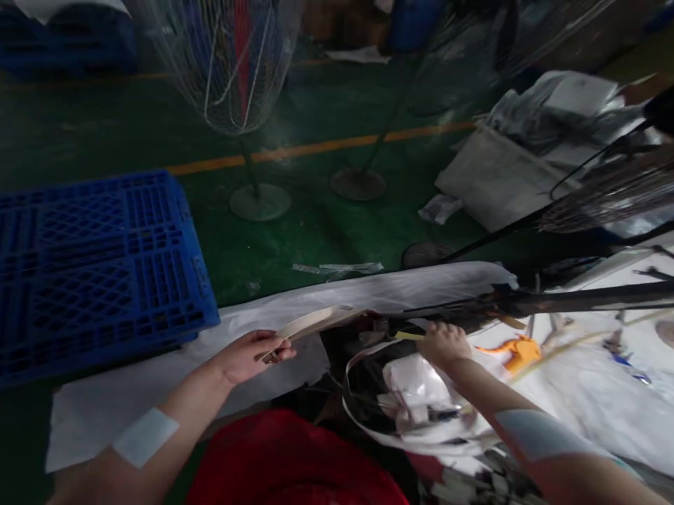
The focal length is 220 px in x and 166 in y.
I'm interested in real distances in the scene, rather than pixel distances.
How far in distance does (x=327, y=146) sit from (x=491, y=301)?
5.252 feet

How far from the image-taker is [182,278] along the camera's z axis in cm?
77.7

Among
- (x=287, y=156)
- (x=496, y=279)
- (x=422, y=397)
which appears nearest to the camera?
(x=422, y=397)

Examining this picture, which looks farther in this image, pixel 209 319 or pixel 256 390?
pixel 256 390

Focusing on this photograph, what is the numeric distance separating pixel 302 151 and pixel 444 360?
5.847ft

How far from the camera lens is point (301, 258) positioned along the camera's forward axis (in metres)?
1.321

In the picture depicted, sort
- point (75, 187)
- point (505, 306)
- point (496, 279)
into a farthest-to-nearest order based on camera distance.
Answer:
1. point (496, 279)
2. point (75, 187)
3. point (505, 306)

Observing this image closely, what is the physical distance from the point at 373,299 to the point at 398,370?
24.23 inches

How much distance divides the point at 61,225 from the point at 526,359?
5.410 ft

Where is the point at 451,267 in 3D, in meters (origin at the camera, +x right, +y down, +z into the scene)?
(0.619, 0.112, 1.267)

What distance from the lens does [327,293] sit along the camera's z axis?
3.583 ft

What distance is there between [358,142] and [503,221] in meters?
1.164

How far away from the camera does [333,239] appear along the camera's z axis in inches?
55.18

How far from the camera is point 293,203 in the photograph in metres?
1.473

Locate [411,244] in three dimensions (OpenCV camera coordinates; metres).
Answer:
(0.472, -0.069, 1.466)

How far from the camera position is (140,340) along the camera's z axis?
0.688 meters

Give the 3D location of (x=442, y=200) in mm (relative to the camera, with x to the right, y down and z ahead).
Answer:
(722, -476, 1604)

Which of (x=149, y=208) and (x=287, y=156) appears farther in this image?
(x=287, y=156)

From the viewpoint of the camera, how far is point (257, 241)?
1.326m

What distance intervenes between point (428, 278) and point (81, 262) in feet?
4.997

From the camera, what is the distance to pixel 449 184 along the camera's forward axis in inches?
64.01

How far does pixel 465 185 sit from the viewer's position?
1497 mm
